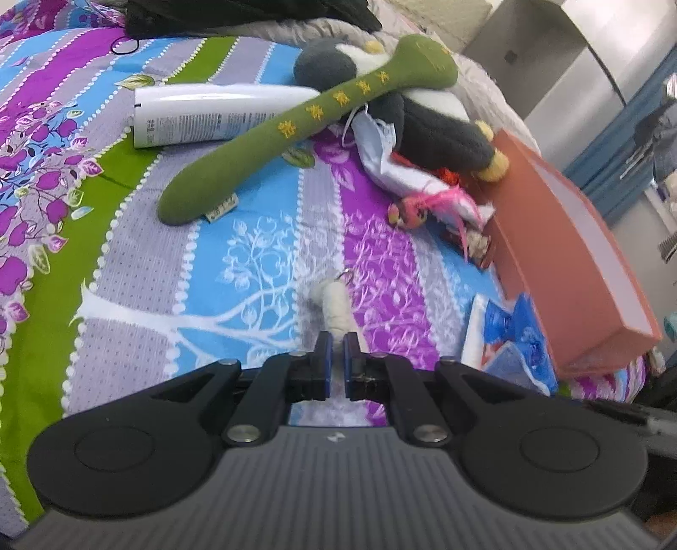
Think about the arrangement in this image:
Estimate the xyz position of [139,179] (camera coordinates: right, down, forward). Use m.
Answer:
(-0.162, -0.070, 0.215)

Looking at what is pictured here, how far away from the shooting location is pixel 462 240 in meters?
0.312

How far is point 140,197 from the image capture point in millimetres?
199

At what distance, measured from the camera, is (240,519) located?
3.6 cm

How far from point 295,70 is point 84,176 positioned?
0.993 ft

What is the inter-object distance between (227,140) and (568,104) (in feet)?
7.332

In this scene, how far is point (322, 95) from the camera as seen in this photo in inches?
10.75

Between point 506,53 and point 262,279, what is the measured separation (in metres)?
2.372

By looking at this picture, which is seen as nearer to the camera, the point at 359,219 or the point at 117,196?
the point at 117,196

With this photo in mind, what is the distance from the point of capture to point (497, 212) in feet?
1.262

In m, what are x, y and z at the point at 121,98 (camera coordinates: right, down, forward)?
(-0.232, -0.179, 0.244)

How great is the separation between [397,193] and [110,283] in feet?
0.918

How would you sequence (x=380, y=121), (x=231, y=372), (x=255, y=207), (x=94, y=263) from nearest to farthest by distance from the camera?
(x=231, y=372) → (x=94, y=263) → (x=255, y=207) → (x=380, y=121)

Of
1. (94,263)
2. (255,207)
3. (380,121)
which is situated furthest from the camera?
(380,121)

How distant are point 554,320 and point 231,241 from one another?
31.5 cm

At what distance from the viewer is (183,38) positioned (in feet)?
1.206

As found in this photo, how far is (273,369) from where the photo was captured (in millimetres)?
93

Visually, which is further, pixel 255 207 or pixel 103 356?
pixel 255 207

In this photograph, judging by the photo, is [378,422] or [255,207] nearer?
[378,422]

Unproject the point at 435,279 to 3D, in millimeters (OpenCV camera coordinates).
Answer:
(94, 13, 296)

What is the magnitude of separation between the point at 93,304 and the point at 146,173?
12.7 centimetres

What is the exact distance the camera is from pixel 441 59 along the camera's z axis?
354 mm

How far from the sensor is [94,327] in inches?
5.39
